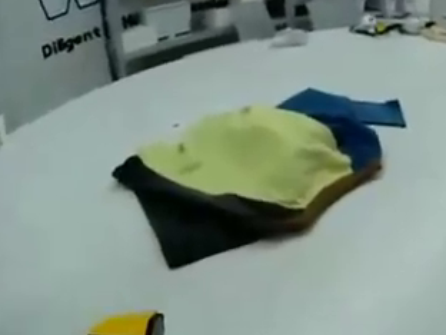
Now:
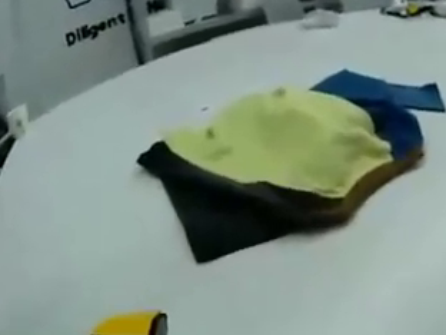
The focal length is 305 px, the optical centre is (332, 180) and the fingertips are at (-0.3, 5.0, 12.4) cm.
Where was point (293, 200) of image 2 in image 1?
[259, 211]
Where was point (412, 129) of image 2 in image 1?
[372, 143]
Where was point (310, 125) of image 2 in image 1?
[275, 140]
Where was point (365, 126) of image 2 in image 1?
[326, 142]
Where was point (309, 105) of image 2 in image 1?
[274, 121]
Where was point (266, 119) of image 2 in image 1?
[234, 135]
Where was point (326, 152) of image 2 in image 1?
[290, 166]
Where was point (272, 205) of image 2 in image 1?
[240, 216]
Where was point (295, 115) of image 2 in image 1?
[260, 131]
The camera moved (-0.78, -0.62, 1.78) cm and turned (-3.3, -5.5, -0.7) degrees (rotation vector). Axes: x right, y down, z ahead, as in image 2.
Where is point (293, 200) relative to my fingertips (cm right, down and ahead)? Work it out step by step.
Same point in image 1: (259, 211)
Lens distortion: small
Corrected for the turn = (259, 211) rotated by (3.3, 5.5, 0.7) degrees = (289, 192)
Parallax in y = 192 - 200 = -8 px, too small to triangulate
Depth ≈ 26.3 cm
Right of the camera = (x - centre x) * depth / focal length = (293 - 332) * 26.3 / 305 = -3.4 cm
Down from the camera = (y - centre y) * depth / focal length = (200 - 180) * 26.3 / 305 = 1.7 cm
Offset = (right, down, depth) - fingertips = (-3.4, 1.7, 26.3) - (-0.3, 5.0, 12.4) = (-3.1, -3.3, 13.9) cm
Is that point where the fingertips would close? no
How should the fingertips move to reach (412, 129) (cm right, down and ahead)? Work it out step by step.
Same point in image 1: (372, 143)
Lens distortion: small
Corrected for the turn = (372, 143) rotated by (3.3, 5.5, 0.7) degrees = (403, 125)
Parallax in x = 403 - 412 = -9 px, too small to triangulate
Depth ≈ 34.4 cm
Right of the camera ≈ 9.4 cm
Down from the camera ≈ -5.9 cm
Offset = (right, down, depth) - fingertips = (9.4, -5.9, 34.4) - (-0.3, 5.0, 12.4) = (9.7, -10.9, 22.0) cm
Is that point where the fingertips would close? no
